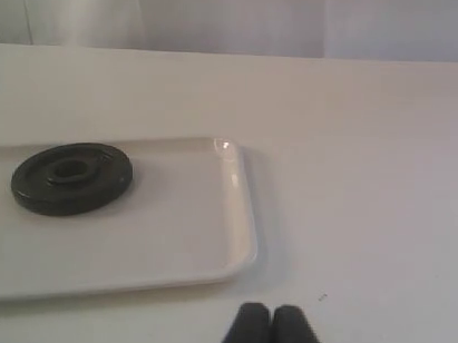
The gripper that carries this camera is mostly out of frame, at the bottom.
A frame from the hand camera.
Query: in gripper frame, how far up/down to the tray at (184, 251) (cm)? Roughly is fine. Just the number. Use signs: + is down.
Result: +11
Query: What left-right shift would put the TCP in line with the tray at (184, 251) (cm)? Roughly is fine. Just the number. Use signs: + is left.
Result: +6
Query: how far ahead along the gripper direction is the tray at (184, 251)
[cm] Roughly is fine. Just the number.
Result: 26
